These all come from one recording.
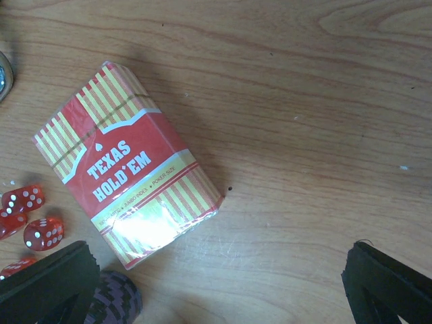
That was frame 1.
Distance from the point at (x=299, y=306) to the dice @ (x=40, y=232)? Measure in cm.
approximately 15.9 centimetres
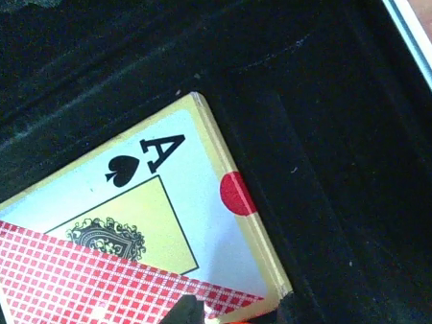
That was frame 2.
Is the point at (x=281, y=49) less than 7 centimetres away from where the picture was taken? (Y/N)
N
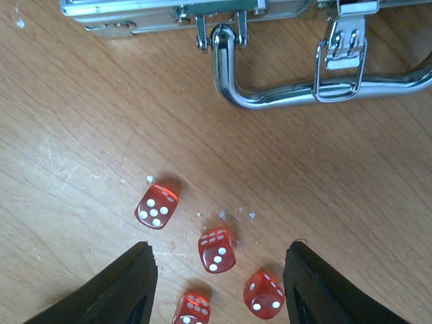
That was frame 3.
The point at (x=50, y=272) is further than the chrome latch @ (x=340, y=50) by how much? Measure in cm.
approximately 3.9 centimetres
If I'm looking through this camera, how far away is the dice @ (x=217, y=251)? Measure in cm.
approximately 12.5 centimetres
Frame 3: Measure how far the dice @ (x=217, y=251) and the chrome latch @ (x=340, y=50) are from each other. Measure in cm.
approximately 10.1 centimetres
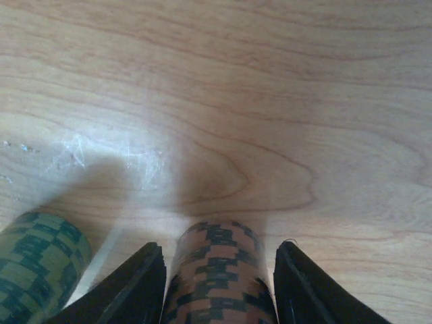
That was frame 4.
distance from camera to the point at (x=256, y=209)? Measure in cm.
approximately 11.2 centimetres
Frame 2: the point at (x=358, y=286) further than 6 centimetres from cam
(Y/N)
Y
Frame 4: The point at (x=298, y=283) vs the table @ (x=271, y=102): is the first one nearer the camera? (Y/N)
Y
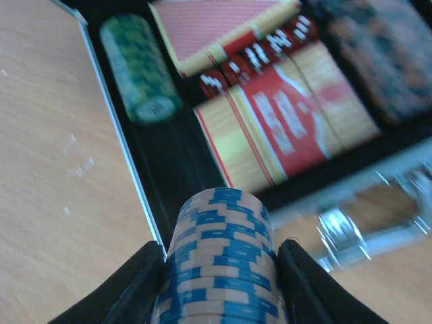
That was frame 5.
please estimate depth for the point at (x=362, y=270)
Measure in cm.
approximately 16.1 centimetres
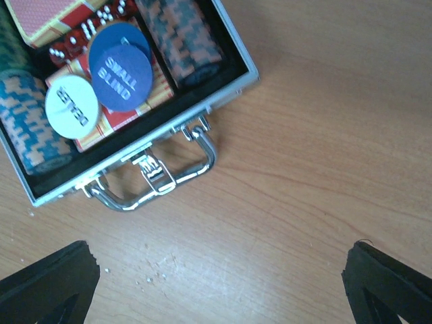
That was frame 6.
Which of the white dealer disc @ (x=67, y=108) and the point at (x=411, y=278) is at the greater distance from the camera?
the white dealer disc @ (x=67, y=108)
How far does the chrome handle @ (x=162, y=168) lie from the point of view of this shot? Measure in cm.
approximately 20.3 centimetres
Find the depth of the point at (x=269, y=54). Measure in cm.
approximately 19.8 centimetres
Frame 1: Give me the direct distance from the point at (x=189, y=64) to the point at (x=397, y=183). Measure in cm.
approximately 12.1 centimetres
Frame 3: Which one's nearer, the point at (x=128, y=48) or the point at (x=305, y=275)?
the point at (x=305, y=275)
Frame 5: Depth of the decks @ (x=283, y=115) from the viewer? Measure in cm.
approximately 16.1 centimetres
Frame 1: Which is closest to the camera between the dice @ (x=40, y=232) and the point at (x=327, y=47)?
the point at (x=327, y=47)
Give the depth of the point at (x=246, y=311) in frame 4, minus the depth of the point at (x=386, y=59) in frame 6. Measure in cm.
-11.2 centimetres
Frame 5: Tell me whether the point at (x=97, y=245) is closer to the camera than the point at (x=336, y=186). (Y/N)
N
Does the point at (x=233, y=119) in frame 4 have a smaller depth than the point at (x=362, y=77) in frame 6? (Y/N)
Y
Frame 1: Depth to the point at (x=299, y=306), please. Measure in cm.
approximately 15.0 centimetres
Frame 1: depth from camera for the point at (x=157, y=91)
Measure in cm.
approximately 14.6 centimetres
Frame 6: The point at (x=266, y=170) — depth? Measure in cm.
approximately 20.5 centimetres
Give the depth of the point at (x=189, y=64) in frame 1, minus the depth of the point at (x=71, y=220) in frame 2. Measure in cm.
2.4 centimetres
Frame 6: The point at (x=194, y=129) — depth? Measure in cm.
approximately 18.8 centimetres
